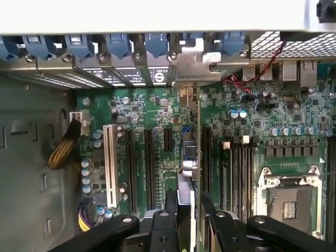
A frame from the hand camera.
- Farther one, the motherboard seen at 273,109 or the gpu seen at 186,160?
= motherboard
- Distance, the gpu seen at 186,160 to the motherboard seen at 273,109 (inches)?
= 5.8
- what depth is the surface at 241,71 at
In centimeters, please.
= 22.4
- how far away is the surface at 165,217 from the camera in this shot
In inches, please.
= 4.1
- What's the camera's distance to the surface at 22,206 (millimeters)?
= 153
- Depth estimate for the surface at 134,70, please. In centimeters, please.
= 14.6
